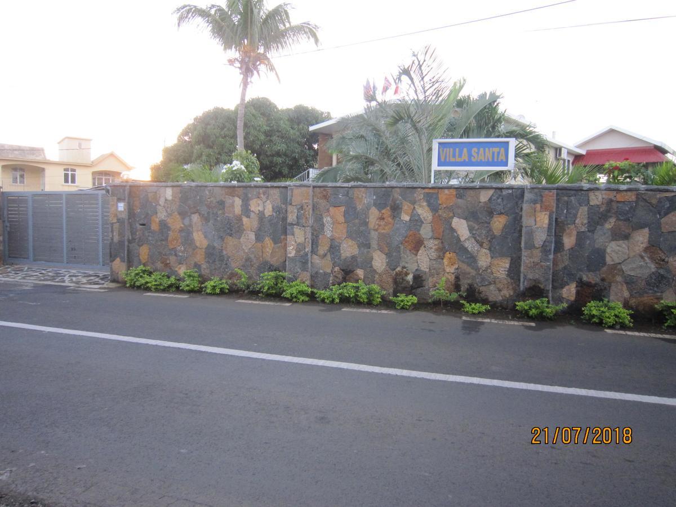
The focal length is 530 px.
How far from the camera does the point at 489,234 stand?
8.88 metres

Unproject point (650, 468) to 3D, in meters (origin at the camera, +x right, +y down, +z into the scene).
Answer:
(2.17, 1.49, 3.68)

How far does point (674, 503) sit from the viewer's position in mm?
3264

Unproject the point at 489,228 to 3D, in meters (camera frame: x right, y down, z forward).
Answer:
(2.54, -0.41, 8.88)

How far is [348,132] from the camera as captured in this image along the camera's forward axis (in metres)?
12.3

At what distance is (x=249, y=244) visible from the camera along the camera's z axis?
34.5 ft

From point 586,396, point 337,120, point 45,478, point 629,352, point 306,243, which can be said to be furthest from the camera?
point 337,120

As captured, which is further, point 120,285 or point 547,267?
point 120,285

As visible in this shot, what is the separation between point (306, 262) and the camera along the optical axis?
9938 millimetres

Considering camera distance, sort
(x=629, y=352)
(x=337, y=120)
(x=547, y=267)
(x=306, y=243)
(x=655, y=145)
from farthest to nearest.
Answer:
(x=655, y=145) → (x=337, y=120) → (x=306, y=243) → (x=547, y=267) → (x=629, y=352)

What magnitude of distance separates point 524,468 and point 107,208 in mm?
12167

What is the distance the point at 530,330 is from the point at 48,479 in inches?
245

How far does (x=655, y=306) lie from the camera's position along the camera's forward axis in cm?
795

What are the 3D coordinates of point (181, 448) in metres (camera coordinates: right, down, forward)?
(-1.16, 1.45, 3.95)

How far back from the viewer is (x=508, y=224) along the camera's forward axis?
879 cm

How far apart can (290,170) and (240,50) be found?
1194cm

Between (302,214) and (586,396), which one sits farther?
(302,214)

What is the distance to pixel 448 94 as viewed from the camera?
10.3 metres

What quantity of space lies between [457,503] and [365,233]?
6652 millimetres

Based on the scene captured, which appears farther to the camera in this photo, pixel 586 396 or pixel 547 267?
pixel 547 267

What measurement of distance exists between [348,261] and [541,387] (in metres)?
5.01

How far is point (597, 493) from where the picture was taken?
3383 millimetres

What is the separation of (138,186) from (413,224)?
6.11m
